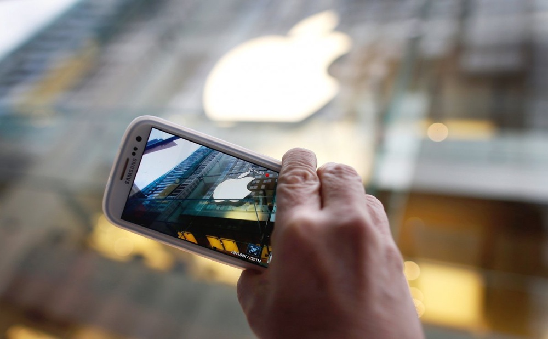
For a two-finger grasp, how wide is the white smartphone at (193, 193)? Answer: Roughly 0.073 meters.
